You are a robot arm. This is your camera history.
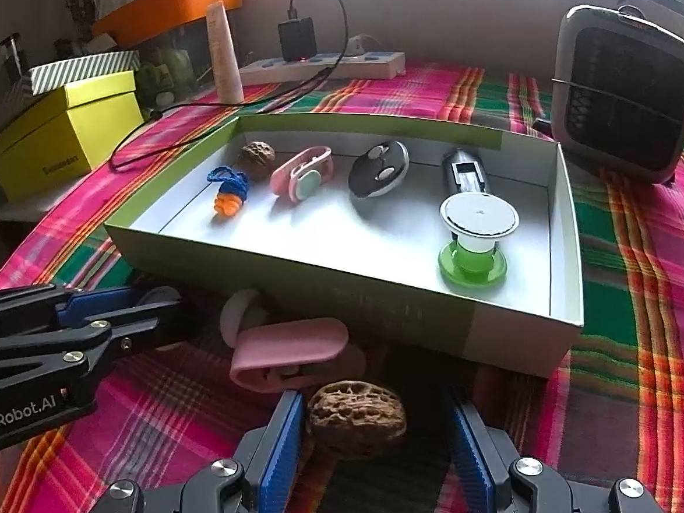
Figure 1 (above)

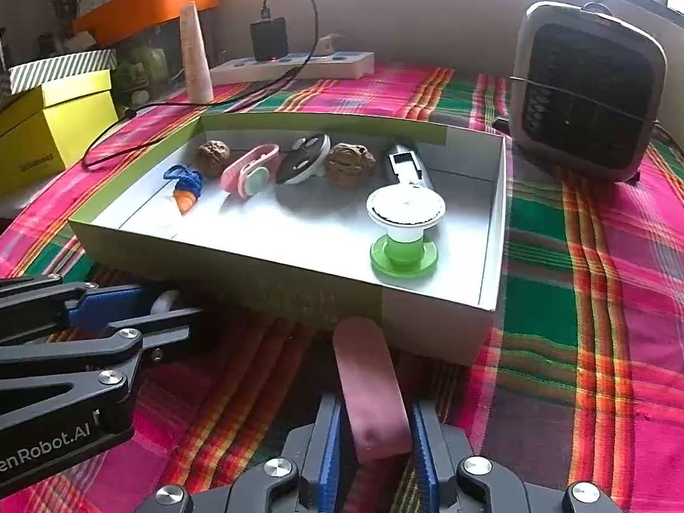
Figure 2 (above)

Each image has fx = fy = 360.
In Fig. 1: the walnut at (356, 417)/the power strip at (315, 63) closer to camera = The walnut.
